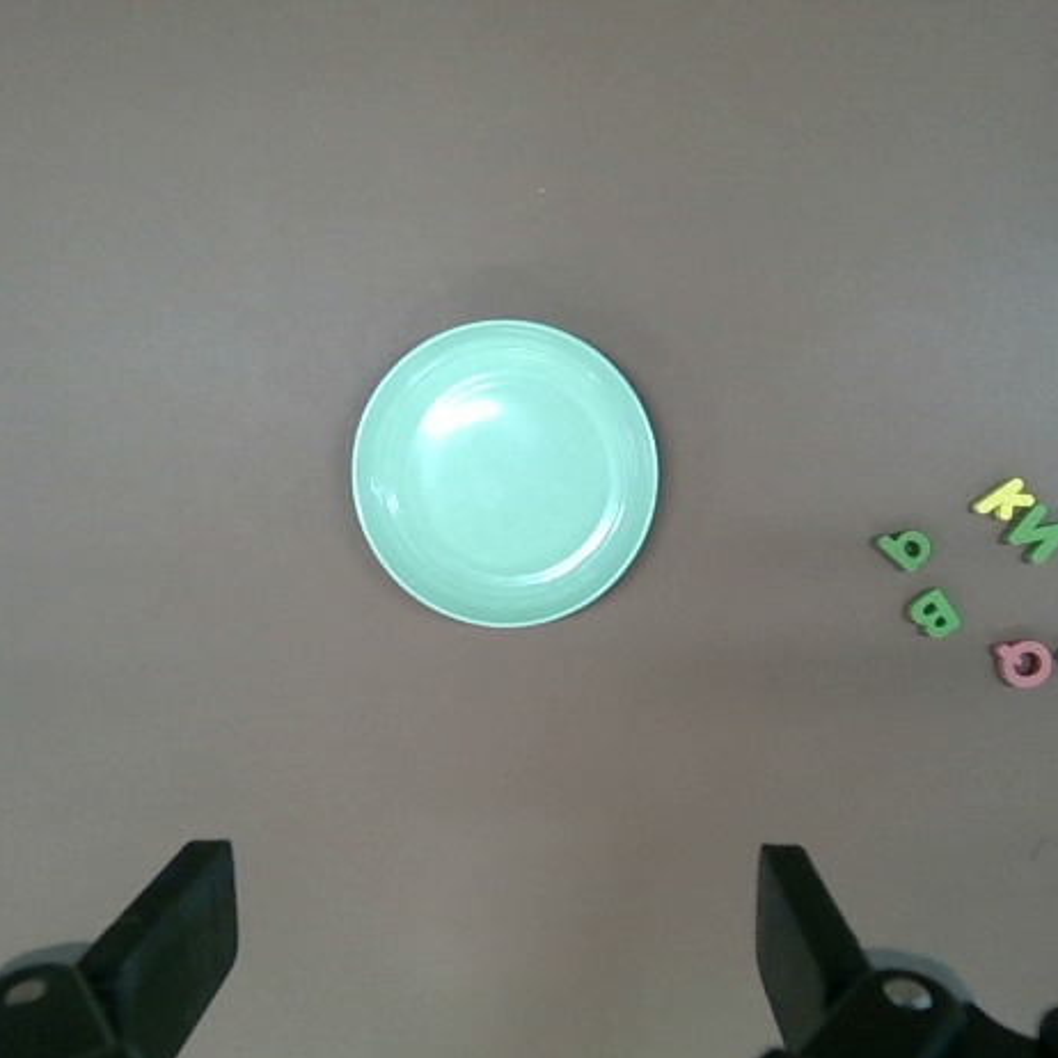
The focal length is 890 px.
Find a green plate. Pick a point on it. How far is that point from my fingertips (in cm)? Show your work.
Where the fingertips would meet: at (496, 895), depth ≈ 16.4 cm
Green plate: at (507, 452), depth ≈ 59.7 cm
Ahead = object depth - fingertip depth = 59.7 - 16.4 = 43.3 cm
Right of the fingertips ≈ -2.0 cm
Down from the fingertips ≈ -13.4 cm
Straight-line distance = sqrt(ahead^2 + right^2 + down^2) = sqrt(43.3^2 + (-2.0)^2 + (-13.4)^2) = 45.4 cm
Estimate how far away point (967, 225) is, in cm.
57.0
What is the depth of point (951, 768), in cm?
62.1
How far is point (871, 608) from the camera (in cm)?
60.7
